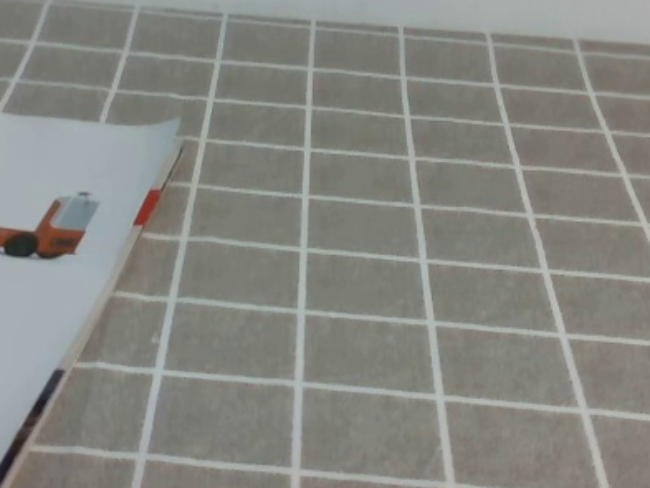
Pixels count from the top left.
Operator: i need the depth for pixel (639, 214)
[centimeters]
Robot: 45.2
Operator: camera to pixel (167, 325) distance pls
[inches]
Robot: 14.1
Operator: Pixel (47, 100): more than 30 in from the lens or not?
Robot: no
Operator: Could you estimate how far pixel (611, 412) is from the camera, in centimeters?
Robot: 35.0
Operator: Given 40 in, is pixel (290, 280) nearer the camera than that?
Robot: yes
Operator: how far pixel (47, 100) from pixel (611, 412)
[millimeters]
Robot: 288
